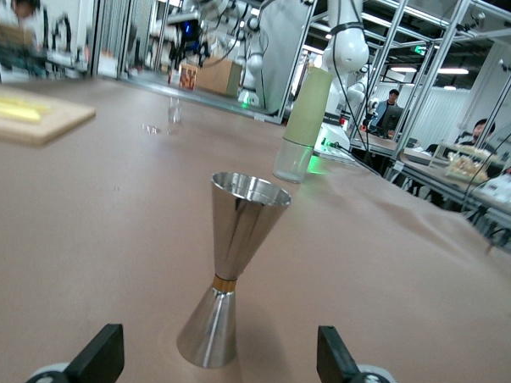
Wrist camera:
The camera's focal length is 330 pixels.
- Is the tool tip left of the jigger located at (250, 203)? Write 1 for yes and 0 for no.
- 1
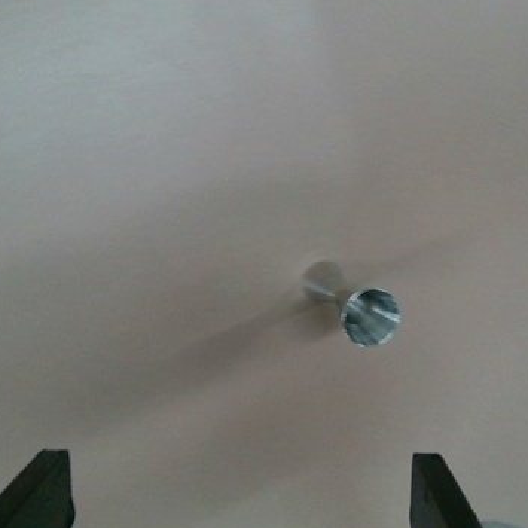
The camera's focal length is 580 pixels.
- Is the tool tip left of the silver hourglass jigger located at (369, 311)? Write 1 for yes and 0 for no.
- 1
